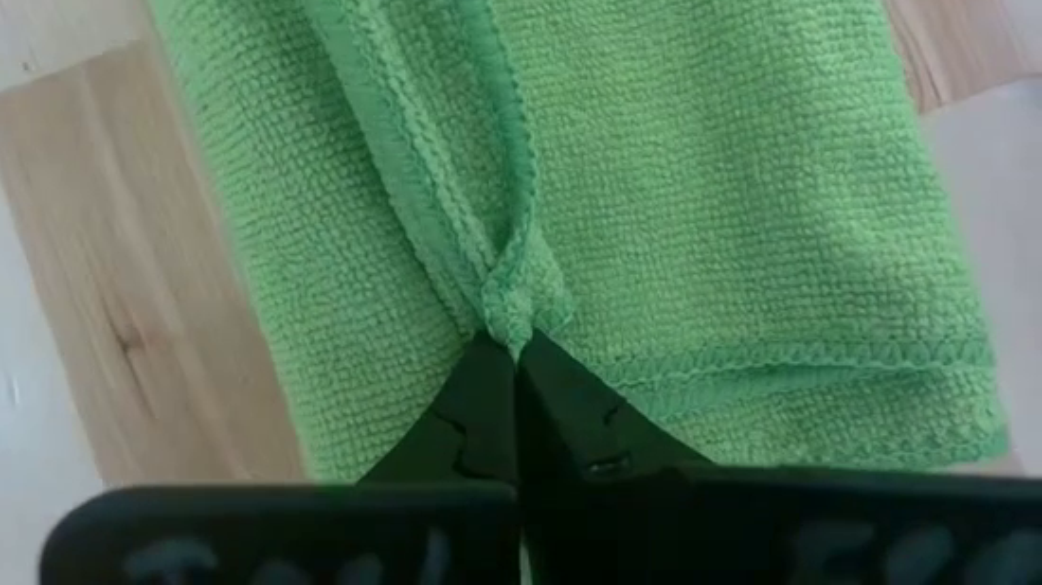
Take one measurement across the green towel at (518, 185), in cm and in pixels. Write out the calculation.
Physical size ~ 12.8 cm
Edge pixels: (216, 191), (934, 177)
Apparent size = sqrt((934 - 216)**2 + (191 - 177)**2) = 718 px
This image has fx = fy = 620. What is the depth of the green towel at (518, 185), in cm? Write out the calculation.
Distance = focal length * physical size / apparent size = 620 * 12.8 / 718 = 11.1 cm
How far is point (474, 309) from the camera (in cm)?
10.5
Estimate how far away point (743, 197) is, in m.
0.112
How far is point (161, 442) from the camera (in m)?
0.124
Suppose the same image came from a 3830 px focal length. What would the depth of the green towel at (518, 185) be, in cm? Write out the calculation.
Distance = focal length * physical size / apparent size = 3830 * 12.8 / 718 = 68.3 cm
